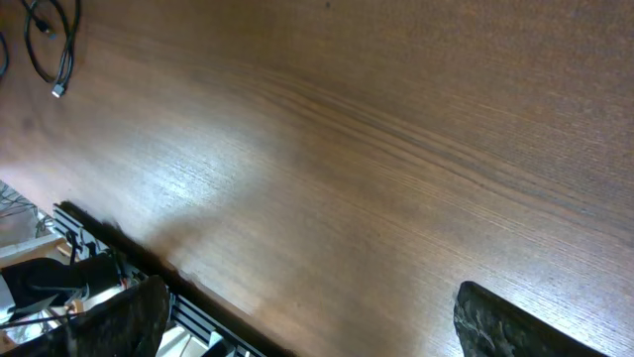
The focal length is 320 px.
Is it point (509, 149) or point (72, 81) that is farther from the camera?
point (72, 81)

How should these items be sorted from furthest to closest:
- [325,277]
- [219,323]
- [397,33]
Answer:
1. [219,323]
2. [325,277]
3. [397,33]

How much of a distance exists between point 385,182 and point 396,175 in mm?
14

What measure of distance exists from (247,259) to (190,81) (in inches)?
9.98

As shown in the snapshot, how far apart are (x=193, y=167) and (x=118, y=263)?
0.787 feet

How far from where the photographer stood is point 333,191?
1.208 ft

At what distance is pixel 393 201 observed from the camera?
33.9 cm

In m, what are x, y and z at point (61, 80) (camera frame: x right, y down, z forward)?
(-0.439, -0.169, 0.554)

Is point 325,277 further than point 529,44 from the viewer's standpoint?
Yes

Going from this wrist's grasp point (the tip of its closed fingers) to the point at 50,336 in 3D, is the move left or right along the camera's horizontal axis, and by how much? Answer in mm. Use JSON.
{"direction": "left", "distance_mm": 49}

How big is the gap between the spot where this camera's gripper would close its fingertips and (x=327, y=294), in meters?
0.32

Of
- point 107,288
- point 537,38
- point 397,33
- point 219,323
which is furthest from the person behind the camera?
point 107,288

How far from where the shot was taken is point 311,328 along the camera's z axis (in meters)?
0.42

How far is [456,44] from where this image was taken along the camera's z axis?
0.937ft

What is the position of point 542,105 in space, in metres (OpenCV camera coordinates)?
(0.191, -0.061, 0.267)

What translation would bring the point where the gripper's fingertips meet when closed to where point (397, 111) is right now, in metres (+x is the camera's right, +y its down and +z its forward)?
(0.083, -0.101, 0.225)

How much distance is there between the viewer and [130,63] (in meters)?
0.48

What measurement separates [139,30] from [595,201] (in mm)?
568

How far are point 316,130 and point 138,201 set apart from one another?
351mm

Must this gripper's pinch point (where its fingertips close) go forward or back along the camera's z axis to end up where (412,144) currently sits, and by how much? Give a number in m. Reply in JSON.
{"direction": "forward", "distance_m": 0.224}

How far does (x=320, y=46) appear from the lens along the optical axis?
342mm

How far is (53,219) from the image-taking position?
0.63 metres

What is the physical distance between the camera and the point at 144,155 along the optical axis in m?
0.50

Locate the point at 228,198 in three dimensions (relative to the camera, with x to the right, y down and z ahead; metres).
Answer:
(-0.118, 0.028, 0.441)

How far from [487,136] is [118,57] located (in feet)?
1.69

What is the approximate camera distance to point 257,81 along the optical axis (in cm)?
38.5

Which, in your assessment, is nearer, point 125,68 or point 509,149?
point 509,149
